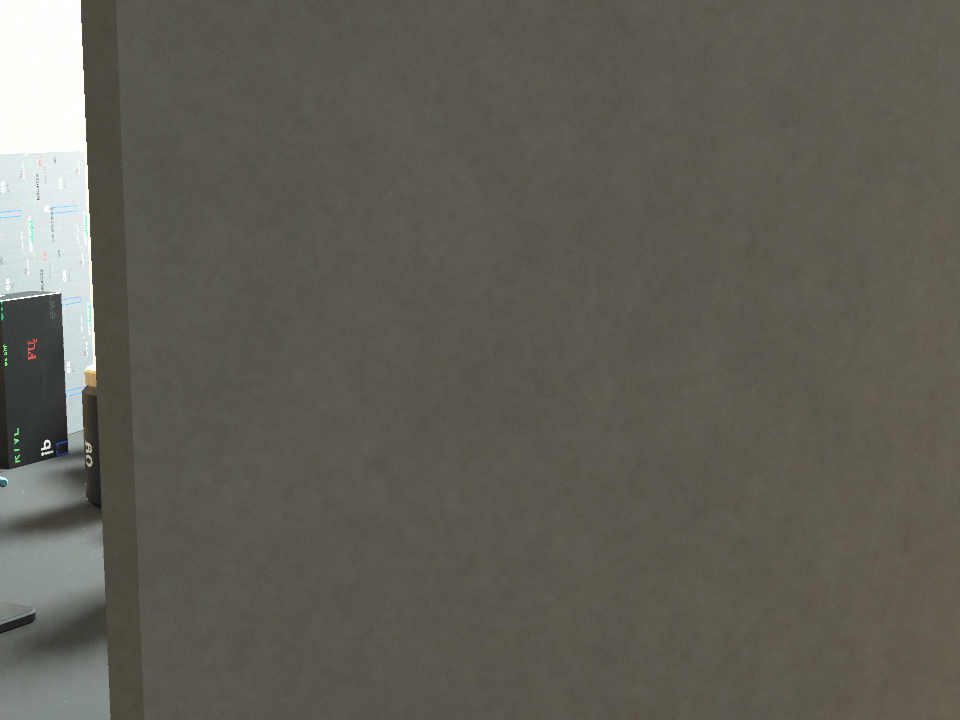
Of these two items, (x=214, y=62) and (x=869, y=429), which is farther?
(x=869, y=429)

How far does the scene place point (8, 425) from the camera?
5.292 feet

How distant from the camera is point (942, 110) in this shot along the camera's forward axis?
1175 millimetres

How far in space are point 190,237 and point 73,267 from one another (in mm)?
1190

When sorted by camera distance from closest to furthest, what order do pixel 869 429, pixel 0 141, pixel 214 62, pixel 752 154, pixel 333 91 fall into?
pixel 214 62 < pixel 333 91 < pixel 752 154 < pixel 869 429 < pixel 0 141

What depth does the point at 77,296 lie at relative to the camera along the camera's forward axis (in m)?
1.800

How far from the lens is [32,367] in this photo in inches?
64.50

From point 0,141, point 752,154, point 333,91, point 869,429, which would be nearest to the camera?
point 333,91

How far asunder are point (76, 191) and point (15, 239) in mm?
117

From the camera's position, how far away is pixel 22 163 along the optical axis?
1.702 metres

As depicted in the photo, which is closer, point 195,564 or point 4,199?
point 195,564

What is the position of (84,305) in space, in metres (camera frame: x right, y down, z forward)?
(-0.422, -0.058, 1.813)

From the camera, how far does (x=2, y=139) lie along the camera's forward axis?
203.3cm

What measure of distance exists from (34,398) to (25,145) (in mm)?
525

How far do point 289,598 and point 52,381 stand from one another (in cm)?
102.2

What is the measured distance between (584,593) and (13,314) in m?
0.902

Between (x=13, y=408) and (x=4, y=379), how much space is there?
0.031 meters

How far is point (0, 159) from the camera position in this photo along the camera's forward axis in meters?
1.669

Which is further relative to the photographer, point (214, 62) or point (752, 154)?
point (752, 154)

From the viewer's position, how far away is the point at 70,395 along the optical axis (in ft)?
5.892

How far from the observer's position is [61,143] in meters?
2.100

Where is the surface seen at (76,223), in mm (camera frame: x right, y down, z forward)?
(-426, -144, 1793)

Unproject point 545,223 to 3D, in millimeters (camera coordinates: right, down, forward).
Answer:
(32, -66, 823)
